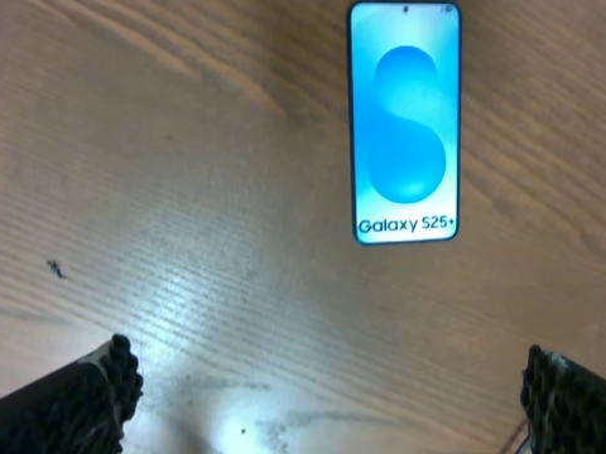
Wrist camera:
[INFO] the spot at pixel (245, 294) z-depth (inches): 11
[INFO] sensor-to-spot at pixel (164, 66) distance (inches): 10
[INFO] distance from camera to the spot at pixel (568, 376) (inches): 3
[INFO] the spot at pixel (288, 78) range from camera (inches): 10
[INFO] the spot at pixel (279, 72) to the spot at pixel (303, 418) straight line (inches): 10
[INFO] straight-line distance the spot at pixel (568, 376) to the spot at pixel (245, 294) (inches): 9
